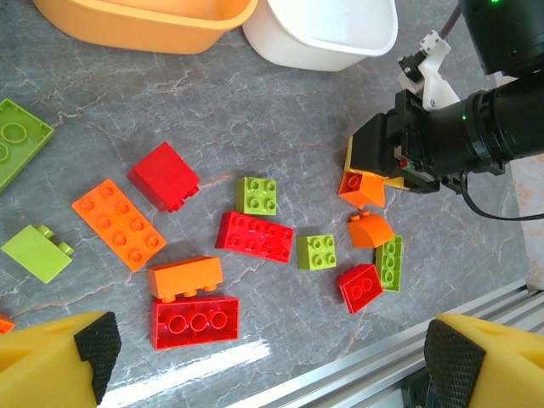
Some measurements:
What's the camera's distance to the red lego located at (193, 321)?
That's 249mm.
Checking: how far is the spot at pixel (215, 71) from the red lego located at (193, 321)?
I get 215mm.
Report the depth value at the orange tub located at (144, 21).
It's about 216mm away.
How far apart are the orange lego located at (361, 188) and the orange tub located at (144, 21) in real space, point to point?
Straight line: 236mm.
